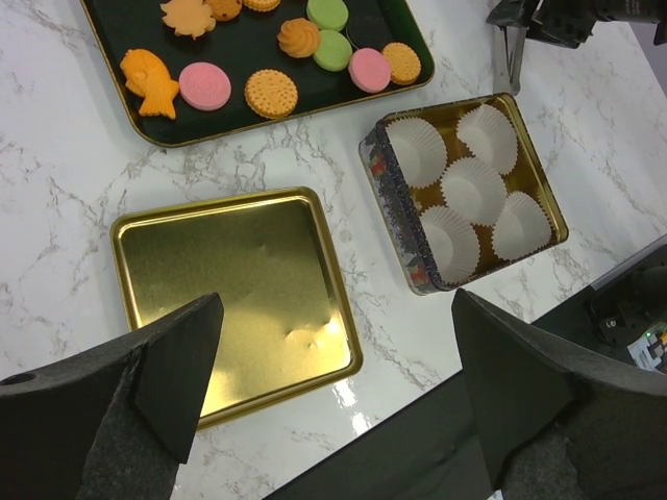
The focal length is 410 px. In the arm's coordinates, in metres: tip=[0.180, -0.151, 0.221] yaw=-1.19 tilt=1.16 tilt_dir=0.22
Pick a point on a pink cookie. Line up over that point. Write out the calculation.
Pink cookie: at (204, 83)
Spot straight below the gripper: (255, 332)
Error right in the image ≈ -0.057 m
Error up in the image ≈ 0.217 m
Image right, in the arm's axes = (cos(yaw), sin(yaw)) = (cos(-1.19), sin(-1.19)) = (0.372, -0.928)
Image up, in the arm's axes = (-sin(yaw), cos(yaw)) = (0.928, 0.372)
Move = error right × image right + error up × image up = -0.057 × (0.372, -0.928) + 0.217 × (0.928, 0.372) = (0.180, 0.134) m
Target = tip + move = (0.180, -0.151) + (0.180, 0.134) = (0.360, -0.017) m
Length of the move = √(0.180² + 0.134²) = 0.224 m
Already lined up (within 0.02 m)? 0.224 ≥ 0.02, so no
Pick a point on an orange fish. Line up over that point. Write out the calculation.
Orange fish: at (147, 73)
Spot straight below the gripper: (255, 332)
Error right in the image ≈ -0.103 m
Error up in the image ≈ 0.210 m
Image right, in the arm's axes = (cos(yaw), sin(yaw)) = (cos(-1.19), sin(-1.19)) = (0.372, -0.928)
Image up, in the arm's axes = (-sin(yaw), cos(yaw)) = (0.928, 0.372)
Move = error right × image right + error up × image up = -0.103 × (0.372, -0.928) + 0.210 × (0.928, 0.372) = (0.157, 0.174) m
Target = tip + move = (0.180, -0.151) + (0.157, 0.174) = (0.337, 0.023) m
Length of the move = √(0.157² + 0.174²) = 0.234 m
Already lined up (within 0.02 m)? 0.234 ≥ 0.02, so no
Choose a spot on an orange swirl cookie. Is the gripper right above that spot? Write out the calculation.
Orange swirl cookie: at (299, 35)
Spot straight below the gripper: (255, 332)
Error right in the image ≈ 0.026 m
Error up in the image ≈ 0.283 m
Image right, in the arm's axes = (cos(yaw), sin(yaw)) = (cos(-1.19), sin(-1.19)) = (0.372, -0.928)
Image up, in the arm's axes = (-sin(yaw), cos(yaw)) = (0.928, 0.372)
Move = error right × image right + error up × image up = 0.026 × (0.372, -0.928) + 0.283 × (0.928, 0.372) = (0.272, 0.081) m
Target = tip + move = (0.180, -0.151) + (0.272, 0.081) = (0.452, -0.070) m
Length of the move = √(0.272² + 0.081²) = 0.284 m
Lined up (within 0.02 m)? 0.284 ≥ 0.02, so no
